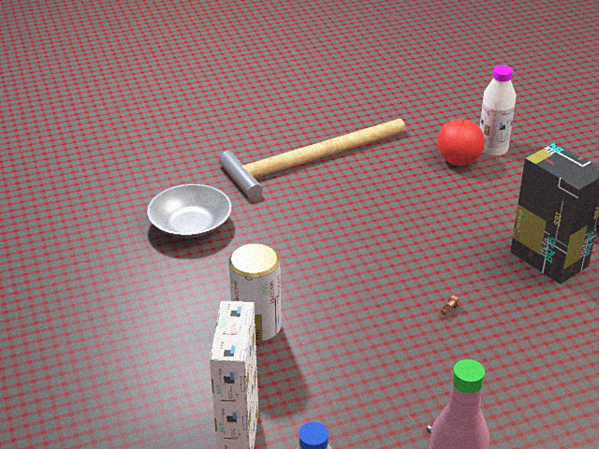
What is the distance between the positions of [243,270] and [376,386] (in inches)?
8.86

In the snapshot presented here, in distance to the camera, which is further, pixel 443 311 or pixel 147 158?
pixel 147 158

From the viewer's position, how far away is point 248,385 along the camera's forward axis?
112.9cm

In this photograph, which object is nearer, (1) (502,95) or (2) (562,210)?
(2) (562,210)

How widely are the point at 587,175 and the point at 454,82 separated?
1.901ft

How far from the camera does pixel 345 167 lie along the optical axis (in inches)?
66.48

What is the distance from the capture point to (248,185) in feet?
5.277

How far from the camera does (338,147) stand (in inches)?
67.20

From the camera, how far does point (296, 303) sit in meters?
1.424

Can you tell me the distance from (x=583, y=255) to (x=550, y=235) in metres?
0.067

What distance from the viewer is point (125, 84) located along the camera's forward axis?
1.910 meters

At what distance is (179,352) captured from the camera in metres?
1.350

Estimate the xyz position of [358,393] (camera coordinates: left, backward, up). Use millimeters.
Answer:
(-75, -1290, -214)

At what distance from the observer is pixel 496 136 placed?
5.550 feet

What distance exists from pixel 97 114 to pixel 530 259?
2.679 ft

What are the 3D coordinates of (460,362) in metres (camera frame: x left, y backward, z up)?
(-0.160, -1.011, -0.137)

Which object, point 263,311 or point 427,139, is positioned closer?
point 263,311
